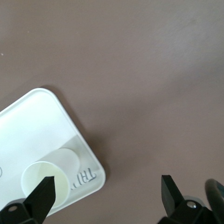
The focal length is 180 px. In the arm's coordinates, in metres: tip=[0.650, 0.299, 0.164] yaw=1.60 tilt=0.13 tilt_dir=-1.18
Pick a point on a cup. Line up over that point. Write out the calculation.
Cup: at (61, 184)
Going straight down, the gripper lands at: (124, 130)
Offset right in the image ≈ -0.084 m
Offset up in the image ≈ -0.057 m
Image right, in the arm's axes = (cos(yaw), sin(yaw)) = (cos(1.60), sin(1.60)) = (-0.029, 1.000)
Image up, in the arm's axes = (-sin(yaw), cos(yaw)) = (-1.000, -0.029)
Move = offset right × image right + offset up × image up = -0.084 × (-0.029, 1.000) + (-0.057) × (-1.000, -0.029) = (0.059, -0.082) m
Goal = tip + move = (0.650, 0.299) + (0.059, -0.082) = (0.709, 0.217) m
Length of the move = √(0.059² + (-0.082)²) = 0.101 m
Already lined up (within 0.02 m)? 0.101 ≥ 0.02, so no
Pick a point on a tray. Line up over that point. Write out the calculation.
Tray: at (21, 131)
Going straight down, the gripper lands at: (124, 130)
Offset right in the image ≈ -0.195 m
Offset up in the image ≈ -0.001 m
Image right, in the arm's axes = (cos(yaw), sin(yaw)) = (cos(1.60), sin(1.60)) = (-0.029, 1.000)
Image up, in the arm's axes = (-sin(yaw), cos(yaw)) = (-1.000, -0.029)
Move = offset right × image right + offset up × image up = -0.195 × (-0.029, 1.000) + (-0.001) × (-1.000, -0.029) = (0.007, -0.195) m
Goal = tip + move = (0.650, 0.299) + (0.007, -0.195) = (0.657, 0.104) m
Length of the move = √(0.007² + (-0.195)²) = 0.195 m
Already lined up (within 0.02 m)? 0.195 ≥ 0.02, so no
